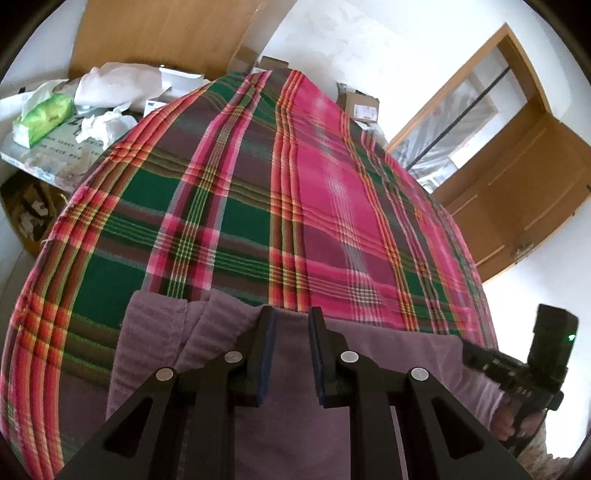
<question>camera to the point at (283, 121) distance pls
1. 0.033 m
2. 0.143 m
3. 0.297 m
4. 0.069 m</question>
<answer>3</answer>
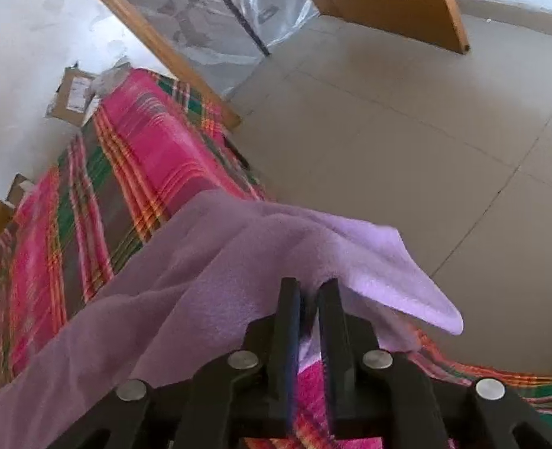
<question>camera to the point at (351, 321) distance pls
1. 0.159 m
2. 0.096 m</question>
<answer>2</answer>
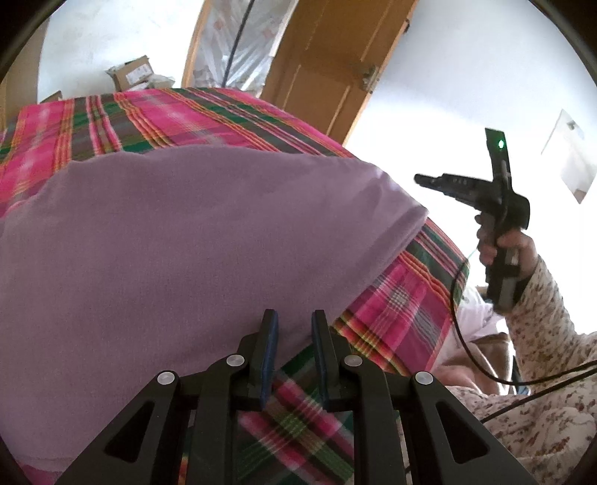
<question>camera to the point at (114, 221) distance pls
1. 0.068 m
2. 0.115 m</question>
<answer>2</answer>
